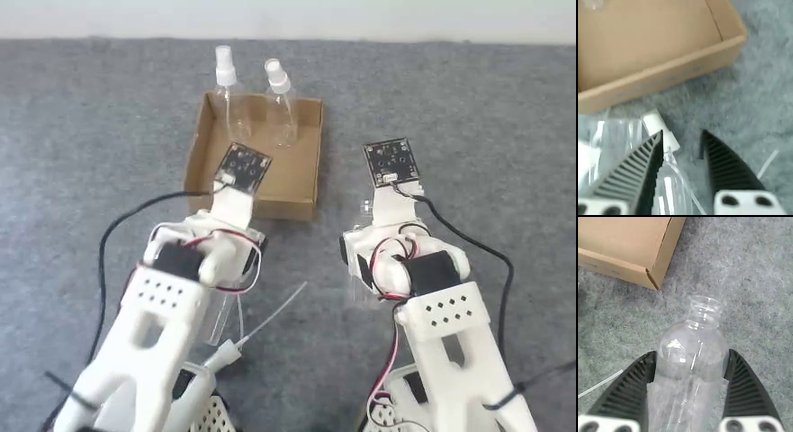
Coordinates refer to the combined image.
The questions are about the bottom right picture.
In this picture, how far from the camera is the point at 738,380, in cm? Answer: 10.4 centimeters
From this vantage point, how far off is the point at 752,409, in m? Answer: 0.084 meters
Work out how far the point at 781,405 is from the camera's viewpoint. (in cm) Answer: 19.8 centimeters
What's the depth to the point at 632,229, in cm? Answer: 24.1 centimeters
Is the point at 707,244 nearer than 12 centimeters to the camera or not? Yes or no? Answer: no
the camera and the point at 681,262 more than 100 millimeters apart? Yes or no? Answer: yes
